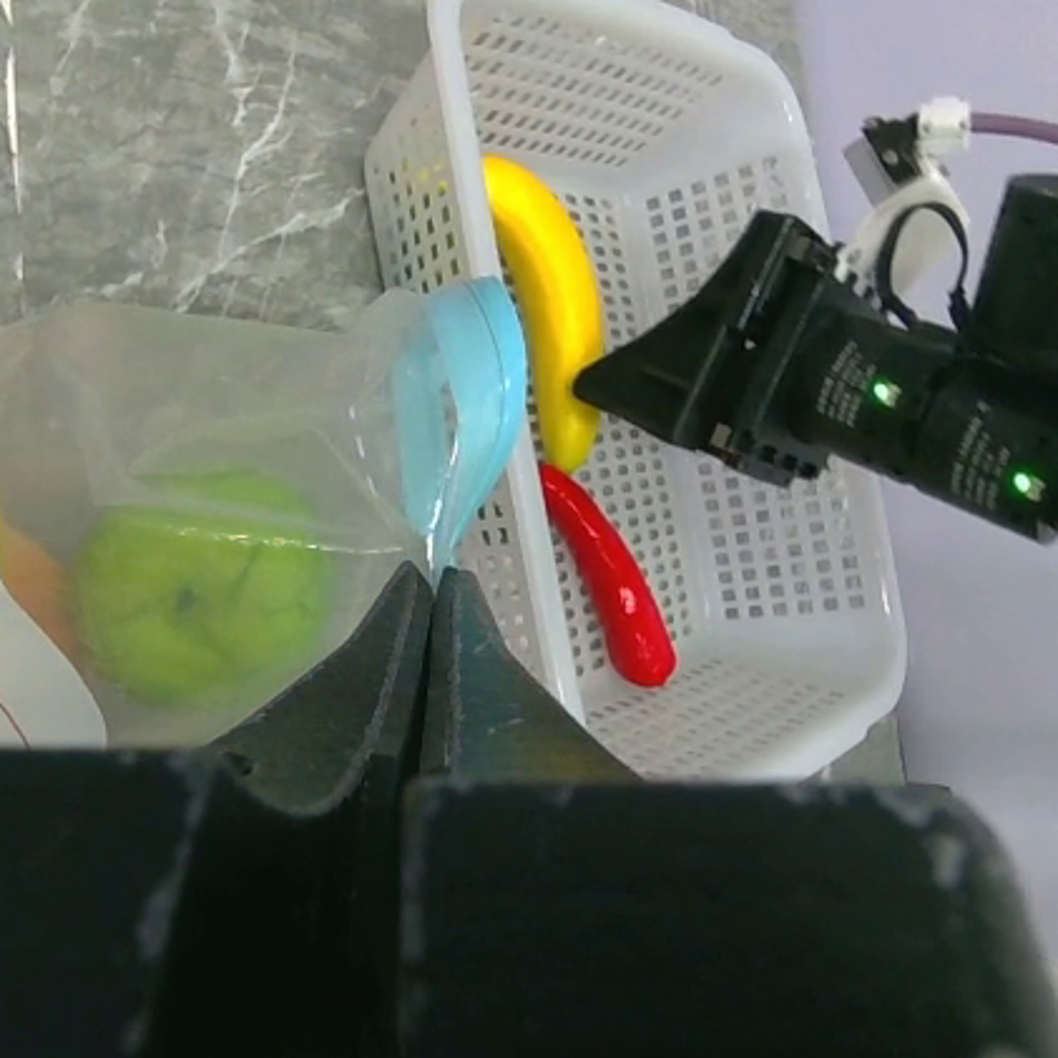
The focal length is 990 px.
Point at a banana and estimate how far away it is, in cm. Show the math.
Location: (539, 237)
Opposite edges: (526, 168), (588, 451)
Apparent span = sqrt((588 - 526)**2 + (451 - 168)**2) = 290 px
Real span ~ 14.0 cm
Distance from the camera = focal length * real span / apparent span = 990 * 14.0 / 290 = 47.8 cm
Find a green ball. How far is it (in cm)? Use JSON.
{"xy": [152, 566], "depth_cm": 23.7}
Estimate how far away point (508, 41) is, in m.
0.418
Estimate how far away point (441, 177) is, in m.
0.379
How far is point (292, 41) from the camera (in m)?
0.437
